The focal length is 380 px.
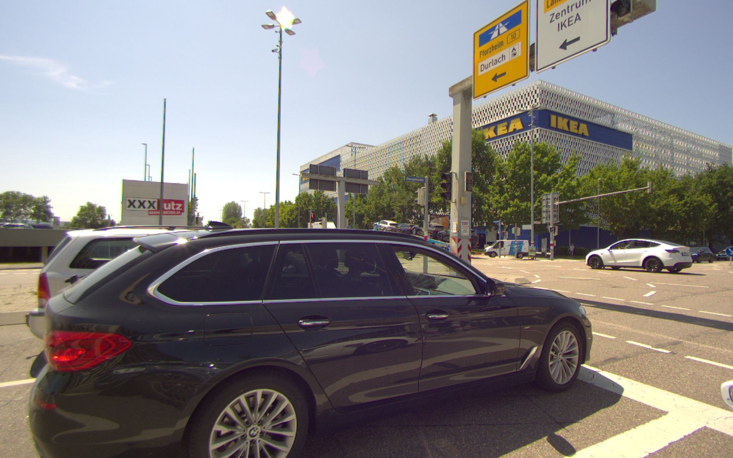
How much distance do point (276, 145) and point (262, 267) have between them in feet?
72.3

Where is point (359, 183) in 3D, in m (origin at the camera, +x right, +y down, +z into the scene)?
(-0.55, -3.36, 29.44)

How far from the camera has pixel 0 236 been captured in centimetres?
2713

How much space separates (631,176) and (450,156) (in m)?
50.1

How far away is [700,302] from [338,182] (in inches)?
882

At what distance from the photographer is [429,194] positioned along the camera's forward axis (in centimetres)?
7386

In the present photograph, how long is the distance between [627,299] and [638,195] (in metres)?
52.3

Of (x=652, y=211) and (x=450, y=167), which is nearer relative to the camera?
(x=450, y=167)

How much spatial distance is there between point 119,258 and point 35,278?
8.81ft

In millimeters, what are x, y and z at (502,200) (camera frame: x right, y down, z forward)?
(18621, -3760, 52508)

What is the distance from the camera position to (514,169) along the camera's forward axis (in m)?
52.0

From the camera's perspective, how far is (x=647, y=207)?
48701 mm

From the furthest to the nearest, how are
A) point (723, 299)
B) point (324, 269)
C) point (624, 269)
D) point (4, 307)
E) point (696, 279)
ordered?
point (624, 269) → point (696, 279) → point (723, 299) → point (4, 307) → point (324, 269)

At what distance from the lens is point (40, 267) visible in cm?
411

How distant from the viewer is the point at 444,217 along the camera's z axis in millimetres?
13303

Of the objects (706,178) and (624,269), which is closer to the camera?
(624,269)

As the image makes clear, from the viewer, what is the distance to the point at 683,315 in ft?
23.3

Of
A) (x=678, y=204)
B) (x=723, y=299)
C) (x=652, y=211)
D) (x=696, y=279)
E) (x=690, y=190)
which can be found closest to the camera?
(x=723, y=299)

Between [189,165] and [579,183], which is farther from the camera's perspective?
[579,183]

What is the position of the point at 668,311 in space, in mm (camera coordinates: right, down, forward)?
(5902, 1545, 7496)

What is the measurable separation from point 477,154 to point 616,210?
21.0 meters

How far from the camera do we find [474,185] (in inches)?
2315

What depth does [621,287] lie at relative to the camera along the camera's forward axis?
1112 centimetres
